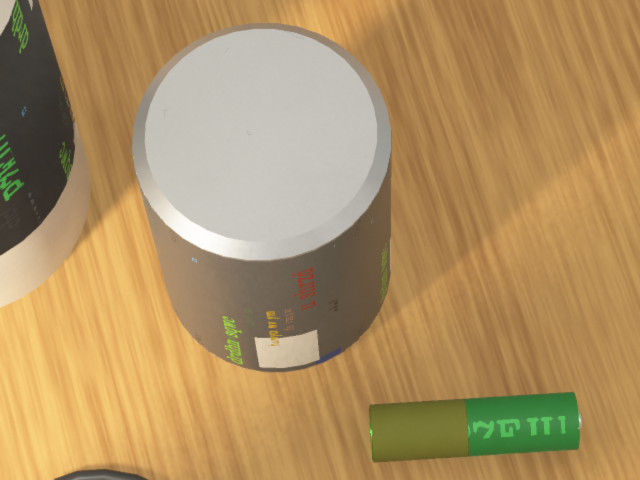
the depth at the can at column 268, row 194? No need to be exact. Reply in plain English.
Roughly 0.63m.
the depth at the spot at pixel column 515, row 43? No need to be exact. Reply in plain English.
Roughly 0.77m.
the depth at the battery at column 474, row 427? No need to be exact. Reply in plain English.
Roughly 0.70m.
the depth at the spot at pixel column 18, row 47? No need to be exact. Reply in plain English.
Roughly 0.62m.
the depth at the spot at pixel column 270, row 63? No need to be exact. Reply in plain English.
Roughly 0.65m.
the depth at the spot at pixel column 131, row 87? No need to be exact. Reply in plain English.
Roughly 0.77m.
